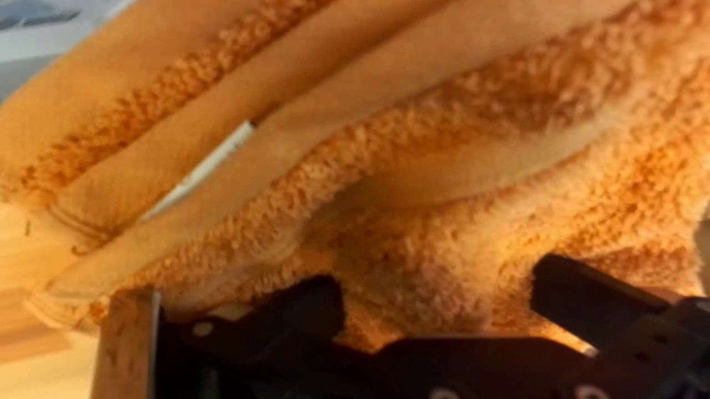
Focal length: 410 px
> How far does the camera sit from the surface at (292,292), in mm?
118 mm.
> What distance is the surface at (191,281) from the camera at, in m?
0.114 m.
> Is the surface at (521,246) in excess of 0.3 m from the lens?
No.
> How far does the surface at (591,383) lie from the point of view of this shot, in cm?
7.0 cm.
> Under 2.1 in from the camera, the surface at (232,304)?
No.
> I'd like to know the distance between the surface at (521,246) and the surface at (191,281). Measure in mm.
97 mm.
